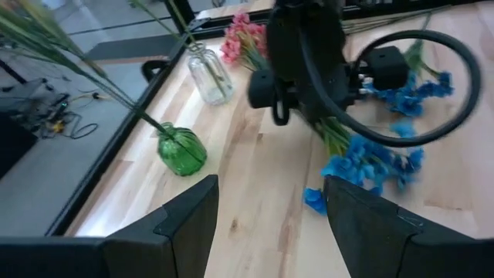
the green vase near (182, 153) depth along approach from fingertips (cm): 24
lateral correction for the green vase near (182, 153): left
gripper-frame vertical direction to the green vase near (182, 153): down
